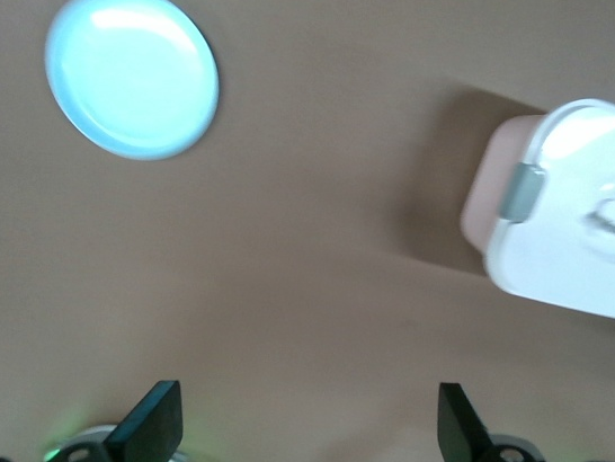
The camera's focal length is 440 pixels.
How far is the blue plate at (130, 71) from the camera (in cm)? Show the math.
Actual span ≈ 18.5 cm
Edges: (76, 128), (187, 16)
Apparent span = √((187 - 76)² + (128 - 16)²) = 158 px
Depth = focal length · actual span / apparent span = 440 · 18.5 / 158 = 51.5 cm
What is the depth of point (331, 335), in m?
0.678
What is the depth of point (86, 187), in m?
0.549
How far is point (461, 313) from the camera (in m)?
0.706
